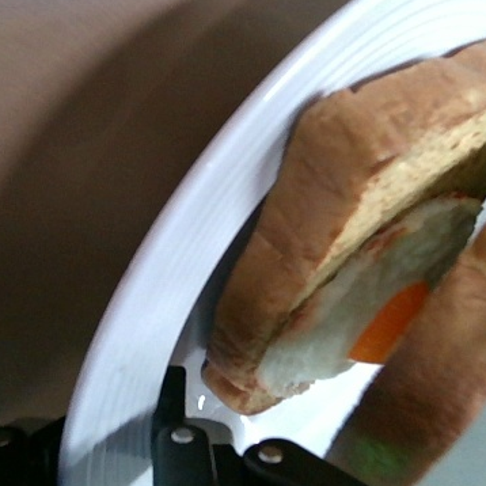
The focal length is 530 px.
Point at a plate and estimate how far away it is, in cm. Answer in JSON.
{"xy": [194, 224], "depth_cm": 9.6}
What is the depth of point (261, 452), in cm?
11.2
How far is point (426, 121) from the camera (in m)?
0.101
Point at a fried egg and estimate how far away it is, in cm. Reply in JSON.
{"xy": [394, 310], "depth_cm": 15.5}
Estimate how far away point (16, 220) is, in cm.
11.7
